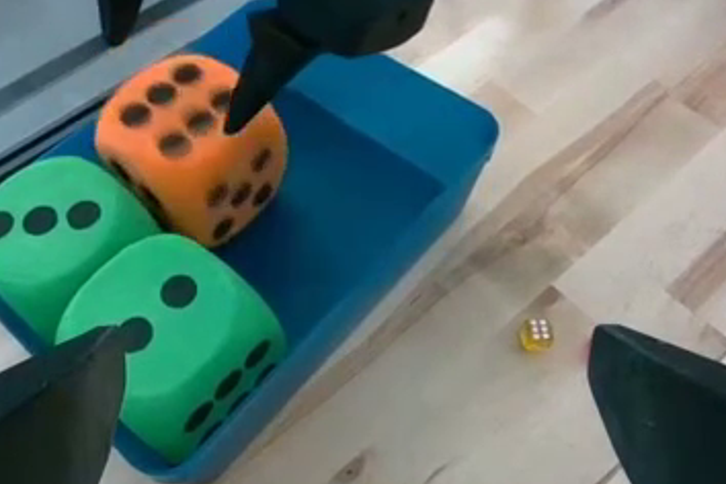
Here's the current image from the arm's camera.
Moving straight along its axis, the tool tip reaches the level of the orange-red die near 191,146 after 23.7 cm.
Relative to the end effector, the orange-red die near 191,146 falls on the left.
